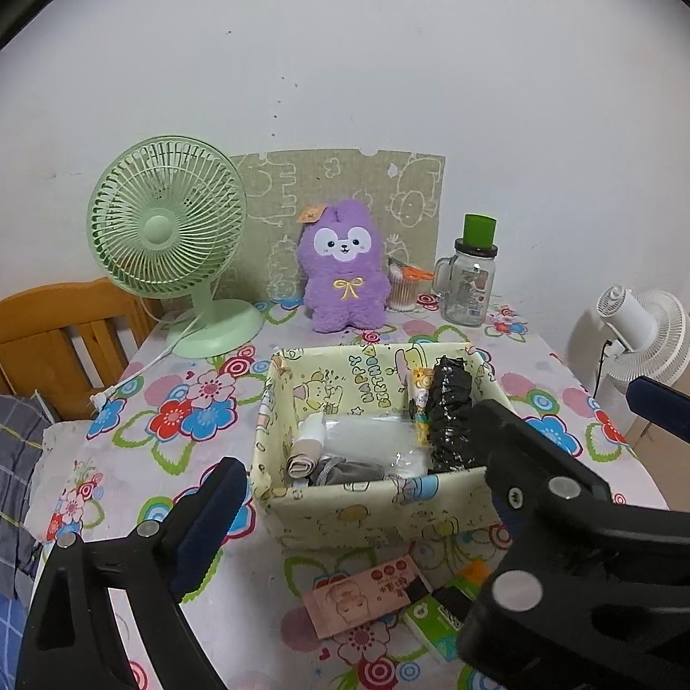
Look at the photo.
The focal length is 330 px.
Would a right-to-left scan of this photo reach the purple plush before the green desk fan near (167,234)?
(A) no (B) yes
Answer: (B)
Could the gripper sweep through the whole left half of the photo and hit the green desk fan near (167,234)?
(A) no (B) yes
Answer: (B)
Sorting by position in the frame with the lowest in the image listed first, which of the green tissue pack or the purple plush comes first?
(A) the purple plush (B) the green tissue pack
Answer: (B)
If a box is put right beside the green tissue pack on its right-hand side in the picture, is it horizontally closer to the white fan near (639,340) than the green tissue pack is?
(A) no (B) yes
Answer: (B)
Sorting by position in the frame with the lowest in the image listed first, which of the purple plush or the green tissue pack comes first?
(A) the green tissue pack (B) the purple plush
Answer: (A)
